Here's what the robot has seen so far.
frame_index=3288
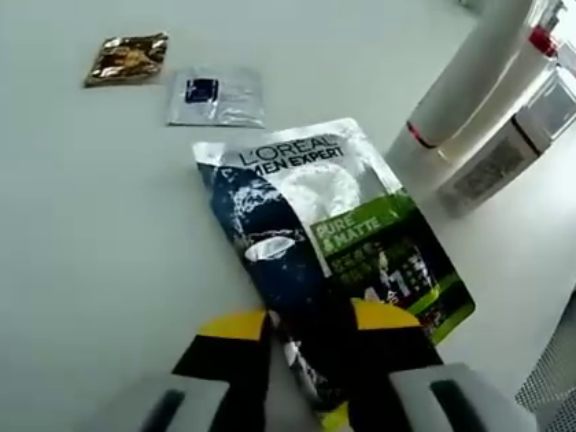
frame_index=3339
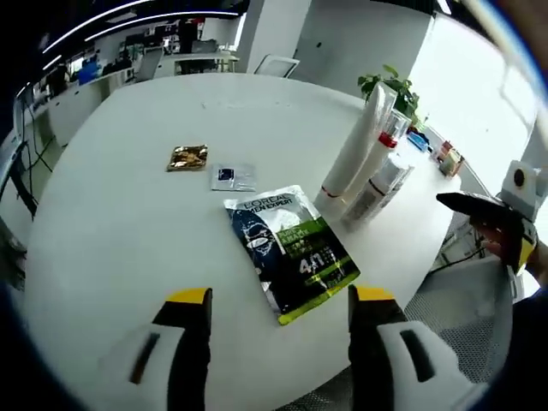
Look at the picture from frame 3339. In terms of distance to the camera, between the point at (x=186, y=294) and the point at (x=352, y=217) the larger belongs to the point at (x=352, y=217).
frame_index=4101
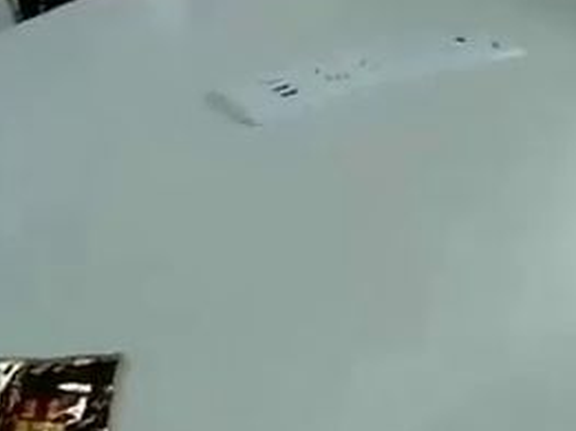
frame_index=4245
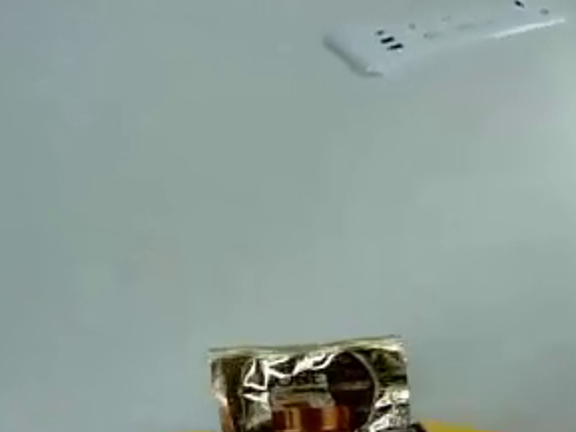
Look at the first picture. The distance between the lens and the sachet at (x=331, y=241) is 151 mm.
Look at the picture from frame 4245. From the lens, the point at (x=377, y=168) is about 238 mm away.
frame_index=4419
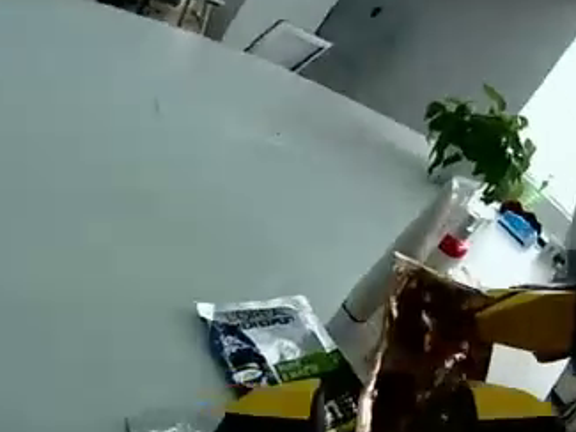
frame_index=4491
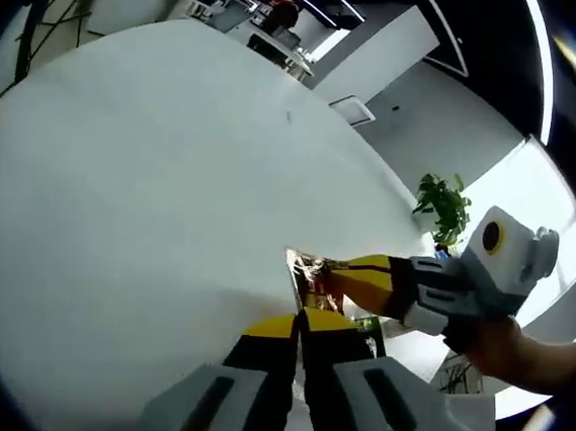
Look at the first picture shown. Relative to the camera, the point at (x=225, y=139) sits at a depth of 170 mm.
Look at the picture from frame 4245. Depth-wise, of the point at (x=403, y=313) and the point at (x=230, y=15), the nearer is the point at (x=403, y=313).
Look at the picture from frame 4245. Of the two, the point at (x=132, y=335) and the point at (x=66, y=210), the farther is the point at (x=66, y=210).
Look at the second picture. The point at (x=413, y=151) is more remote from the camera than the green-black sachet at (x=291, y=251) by 503 mm.
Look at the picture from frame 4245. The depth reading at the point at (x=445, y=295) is 196 mm.
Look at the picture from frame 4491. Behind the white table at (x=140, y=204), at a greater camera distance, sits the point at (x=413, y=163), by 2360 mm.
